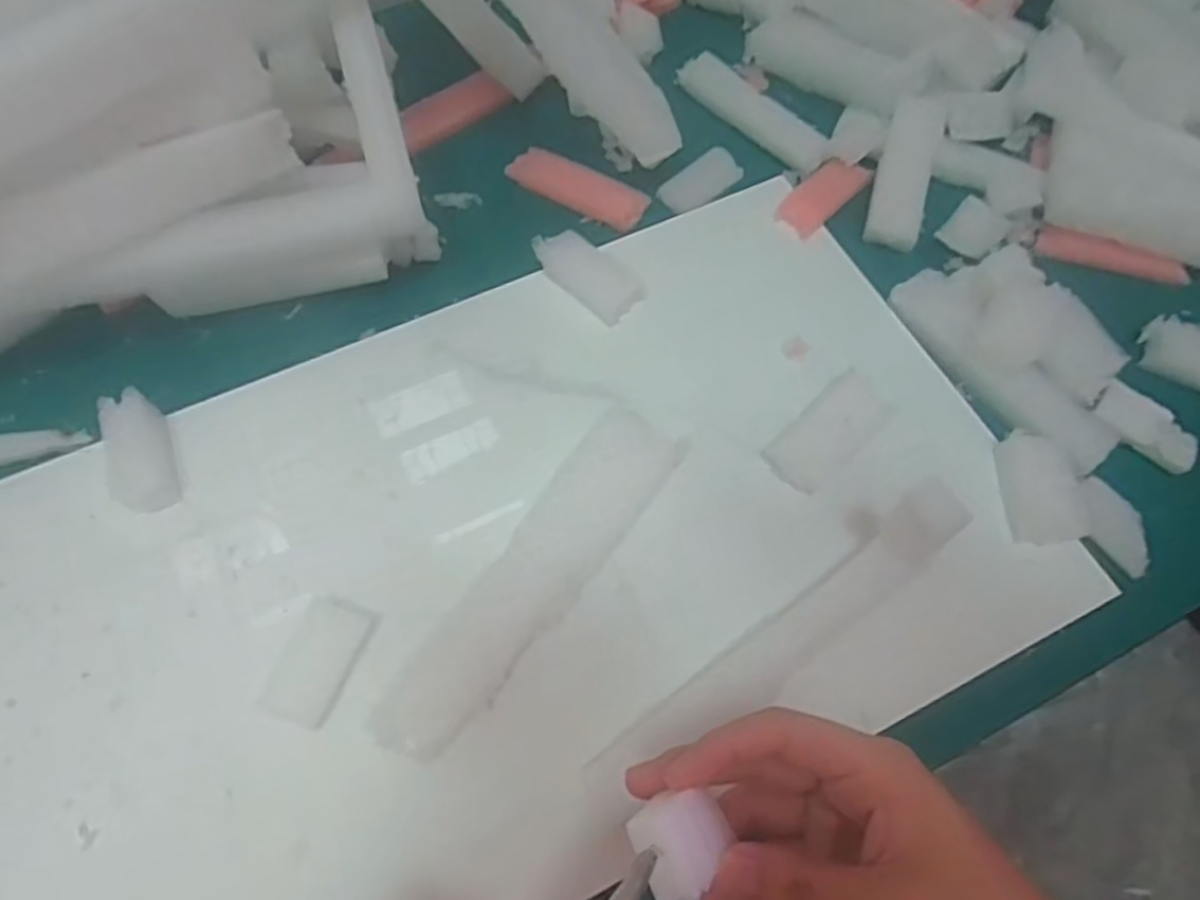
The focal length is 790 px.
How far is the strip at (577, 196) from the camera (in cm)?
49.3
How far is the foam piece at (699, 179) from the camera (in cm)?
49.6
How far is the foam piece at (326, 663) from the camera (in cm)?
35.5
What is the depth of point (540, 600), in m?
0.365
